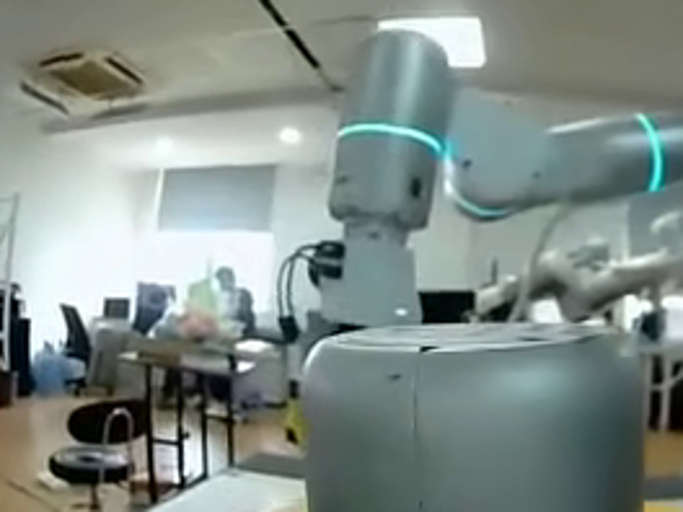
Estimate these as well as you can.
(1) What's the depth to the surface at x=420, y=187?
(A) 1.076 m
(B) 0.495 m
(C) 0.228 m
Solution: B
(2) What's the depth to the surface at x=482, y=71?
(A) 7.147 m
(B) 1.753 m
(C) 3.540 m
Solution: C
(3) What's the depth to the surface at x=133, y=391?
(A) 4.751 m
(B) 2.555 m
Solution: A
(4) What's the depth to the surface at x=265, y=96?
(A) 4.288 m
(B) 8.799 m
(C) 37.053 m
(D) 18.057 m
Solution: A
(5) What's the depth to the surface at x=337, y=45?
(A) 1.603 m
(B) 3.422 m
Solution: B
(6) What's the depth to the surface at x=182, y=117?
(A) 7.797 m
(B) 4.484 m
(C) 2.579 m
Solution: B
